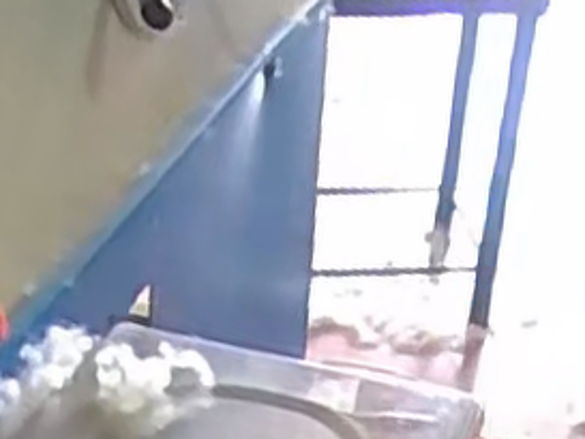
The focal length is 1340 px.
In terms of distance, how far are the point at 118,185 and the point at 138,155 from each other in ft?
0.08

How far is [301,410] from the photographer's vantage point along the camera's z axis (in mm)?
729

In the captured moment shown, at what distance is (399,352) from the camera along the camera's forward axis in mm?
1748

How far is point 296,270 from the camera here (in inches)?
65.00

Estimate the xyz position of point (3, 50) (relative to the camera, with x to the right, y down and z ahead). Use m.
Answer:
(-0.177, -0.103, 0.846)

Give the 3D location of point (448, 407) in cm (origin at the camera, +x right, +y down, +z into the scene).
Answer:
(8.6, 10.4, 73.3)

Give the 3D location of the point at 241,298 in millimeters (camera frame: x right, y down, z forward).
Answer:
(-61, 96, 1619)

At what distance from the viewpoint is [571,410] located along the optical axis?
5.389 ft

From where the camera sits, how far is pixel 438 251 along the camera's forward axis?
6.394 ft

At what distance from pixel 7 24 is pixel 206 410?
0.27 metres

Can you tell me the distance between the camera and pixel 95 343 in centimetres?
75.5

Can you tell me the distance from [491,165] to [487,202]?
0.175 feet

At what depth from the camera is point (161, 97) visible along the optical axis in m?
0.94

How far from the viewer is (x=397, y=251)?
1.93 meters

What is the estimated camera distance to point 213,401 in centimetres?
74.1

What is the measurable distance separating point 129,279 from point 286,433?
2.818 ft
